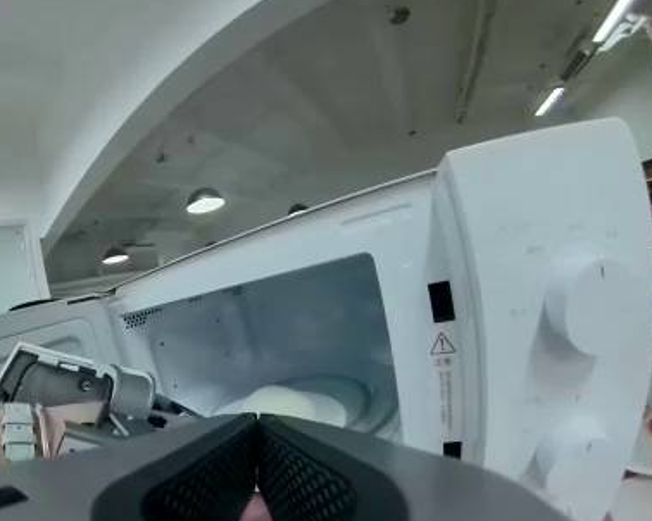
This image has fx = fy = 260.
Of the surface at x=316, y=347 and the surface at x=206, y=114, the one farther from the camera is the surface at x=206, y=114.
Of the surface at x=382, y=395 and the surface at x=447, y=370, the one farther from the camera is the surface at x=382, y=395.
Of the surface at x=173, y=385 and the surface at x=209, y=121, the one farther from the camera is the surface at x=209, y=121.
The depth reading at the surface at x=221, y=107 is two hundred eighty-eight centimetres.
